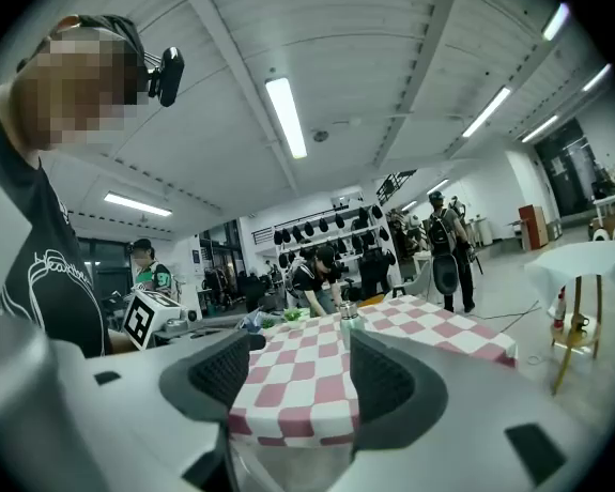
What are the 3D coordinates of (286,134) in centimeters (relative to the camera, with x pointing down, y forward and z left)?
(-124.9, 159.7, 22.2)

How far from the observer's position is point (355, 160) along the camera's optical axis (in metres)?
3.050

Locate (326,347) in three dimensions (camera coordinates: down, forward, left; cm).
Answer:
(33.2, 47.6, -6.7)

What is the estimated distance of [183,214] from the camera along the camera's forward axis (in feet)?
9.973

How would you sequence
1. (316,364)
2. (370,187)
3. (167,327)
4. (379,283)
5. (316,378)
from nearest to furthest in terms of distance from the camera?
(167,327), (316,378), (316,364), (379,283), (370,187)

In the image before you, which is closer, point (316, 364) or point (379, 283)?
point (316, 364)

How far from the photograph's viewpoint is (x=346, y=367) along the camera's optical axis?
0.347m

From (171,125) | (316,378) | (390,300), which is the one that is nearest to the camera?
(316,378)

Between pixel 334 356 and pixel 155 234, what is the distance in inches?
190.08

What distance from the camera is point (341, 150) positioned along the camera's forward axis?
2631 millimetres

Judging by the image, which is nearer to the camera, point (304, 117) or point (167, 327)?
point (167, 327)

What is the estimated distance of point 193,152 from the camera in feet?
5.549

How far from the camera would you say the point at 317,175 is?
333.9 centimetres

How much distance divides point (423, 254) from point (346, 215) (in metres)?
1.463

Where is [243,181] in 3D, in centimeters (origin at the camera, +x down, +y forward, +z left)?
(-121.3, 275.9, 117.5)

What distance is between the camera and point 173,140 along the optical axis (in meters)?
1.376

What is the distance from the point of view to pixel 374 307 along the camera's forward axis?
2.368 ft

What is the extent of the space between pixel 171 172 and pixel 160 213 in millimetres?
734

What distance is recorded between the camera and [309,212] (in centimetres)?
455.8

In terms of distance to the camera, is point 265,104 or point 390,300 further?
point 265,104

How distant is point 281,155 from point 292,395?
2562mm

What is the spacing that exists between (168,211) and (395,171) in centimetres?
460.0

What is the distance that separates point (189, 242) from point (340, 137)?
189.94 inches
